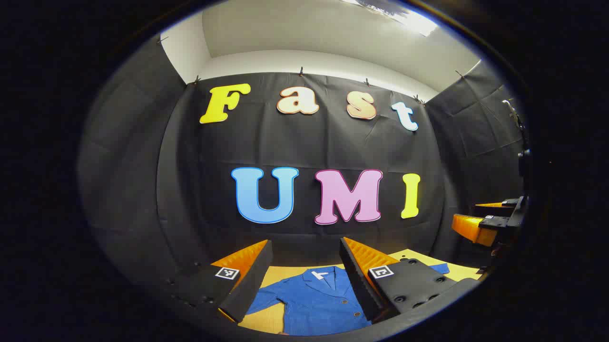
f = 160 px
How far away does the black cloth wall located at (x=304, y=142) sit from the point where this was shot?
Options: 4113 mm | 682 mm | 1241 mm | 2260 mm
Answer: 682 mm
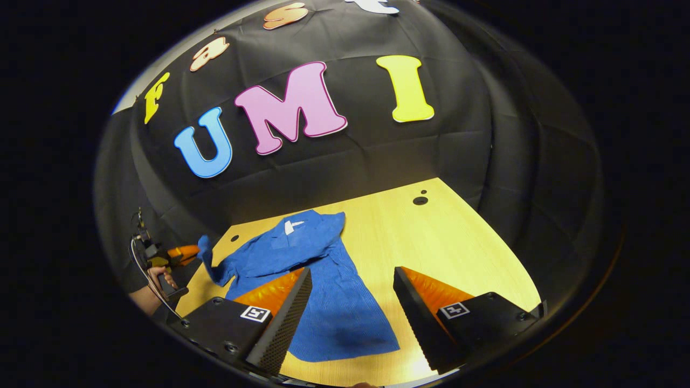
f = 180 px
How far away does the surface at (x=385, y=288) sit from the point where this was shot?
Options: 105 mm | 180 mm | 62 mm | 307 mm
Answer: 307 mm
